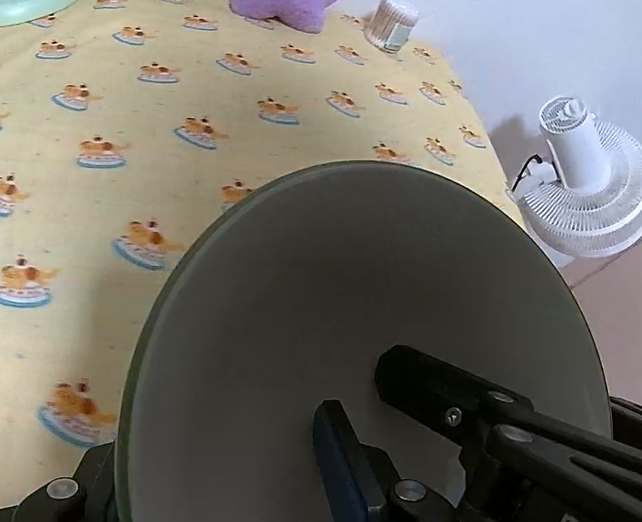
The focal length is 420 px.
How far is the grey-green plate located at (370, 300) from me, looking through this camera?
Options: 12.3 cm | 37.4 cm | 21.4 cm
12.3 cm
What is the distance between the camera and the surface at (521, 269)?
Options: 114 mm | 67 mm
114 mm
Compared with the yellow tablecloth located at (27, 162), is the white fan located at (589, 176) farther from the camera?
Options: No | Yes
Yes
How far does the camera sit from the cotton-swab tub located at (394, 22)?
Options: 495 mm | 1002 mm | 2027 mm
495 mm
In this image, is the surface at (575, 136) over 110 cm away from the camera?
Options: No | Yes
No
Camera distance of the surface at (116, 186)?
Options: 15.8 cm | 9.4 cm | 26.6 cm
26.6 cm
